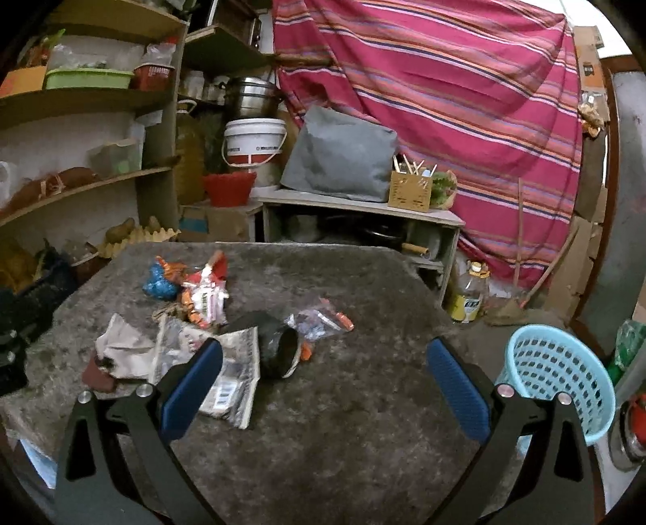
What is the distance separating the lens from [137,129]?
677 millimetres

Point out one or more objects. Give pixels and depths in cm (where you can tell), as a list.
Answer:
- black cup (279, 349): 22.8 cm
- grey shaggy table (363, 424): 19.8 cm
- pale blue plastic basket (557, 380)

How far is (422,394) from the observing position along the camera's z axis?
0.744 ft

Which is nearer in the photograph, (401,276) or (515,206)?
(401,276)

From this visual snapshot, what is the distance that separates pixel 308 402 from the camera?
0.222 m

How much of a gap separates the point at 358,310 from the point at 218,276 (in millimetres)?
233

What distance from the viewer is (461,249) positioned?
1224 millimetres

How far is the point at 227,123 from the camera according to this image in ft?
3.203

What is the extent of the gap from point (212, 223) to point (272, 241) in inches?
10.17

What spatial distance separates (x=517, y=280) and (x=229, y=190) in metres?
1.552

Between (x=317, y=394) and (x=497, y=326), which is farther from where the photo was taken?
(x=497, y=326)

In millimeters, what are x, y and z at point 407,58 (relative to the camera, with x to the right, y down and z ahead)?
(411, -1019, 858)

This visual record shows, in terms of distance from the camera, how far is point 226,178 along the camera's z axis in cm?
85.5

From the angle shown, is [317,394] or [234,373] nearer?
[234,373]

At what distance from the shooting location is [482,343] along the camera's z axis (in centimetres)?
98.6

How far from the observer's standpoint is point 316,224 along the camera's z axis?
1038mm

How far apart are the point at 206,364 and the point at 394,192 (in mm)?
874

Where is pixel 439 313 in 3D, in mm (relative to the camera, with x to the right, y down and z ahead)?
(183, 77, 364)
